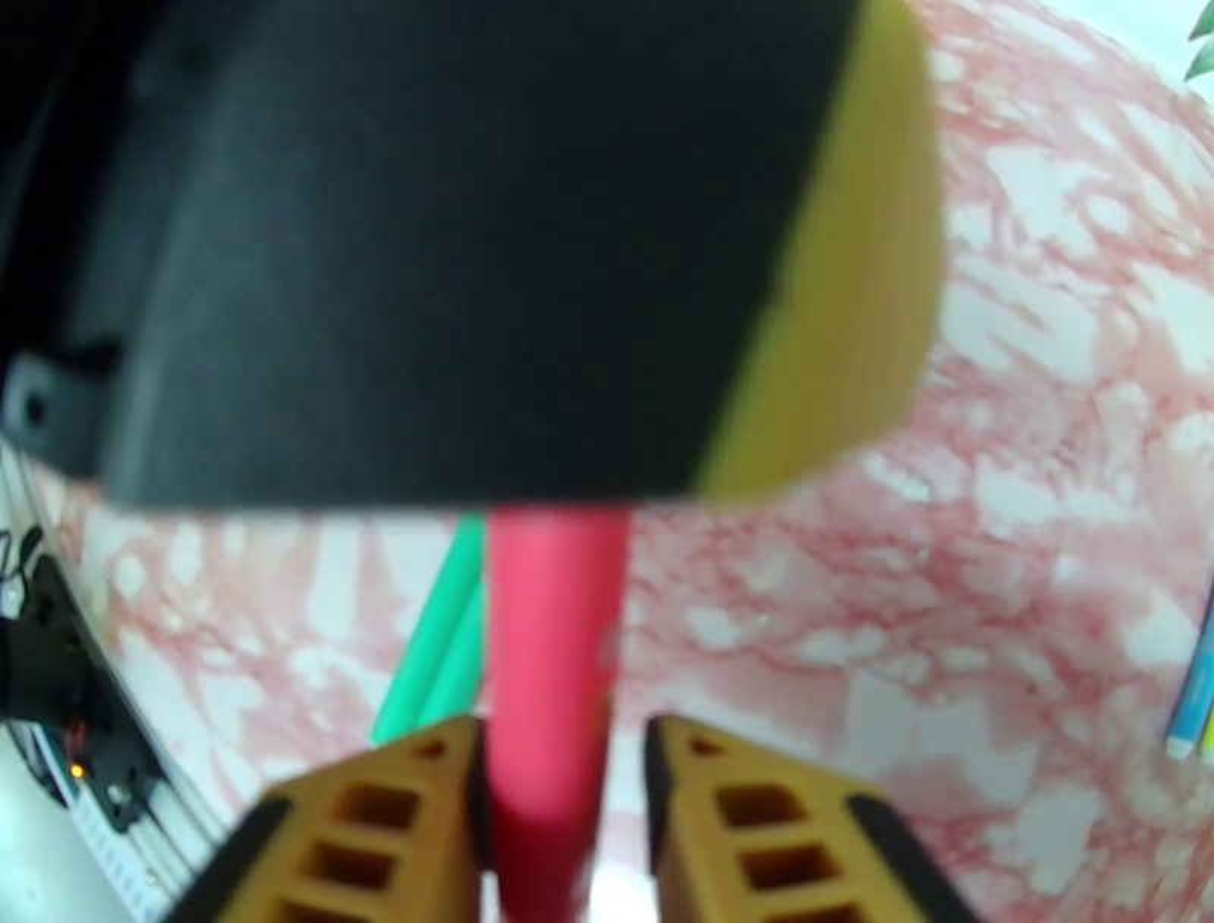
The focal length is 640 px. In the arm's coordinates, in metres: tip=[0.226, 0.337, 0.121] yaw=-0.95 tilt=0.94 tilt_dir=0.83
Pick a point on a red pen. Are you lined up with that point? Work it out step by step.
Red pen: pixel (554, 638)
Where the gripper would land if lowered straight down: (588, 754)
Error right in the picture ≈ 0.007 m (measured parallel to the ground, though from here the point appears left of the landing spot)
Error up in the picture ≈ 0.015 m
Picture right, in the arm's axes = (cos(yaw), sin(yaw)) = (cos(-0.95), sin(-0.95)) = (0.582, -0.813)
Picture up, in the arm's axes = (-sin(yaw), cos(yaw)) = (0.813, 0.582)
Move = error right · picture right + error up · picture up = 0.007 · (0.582, -0.813) + 0.015 · (0.813, 0.582) = (0.016, 0.003) m
Target = tip + move = (0.226, 0.337) + (0.016, 0.003) = (0.242, 0.340) m
Distance to move = √(0.016² + 0.003²) = 0.016 m
Lined up (within 0.02 m)? 0.016 < 0.02, so yes
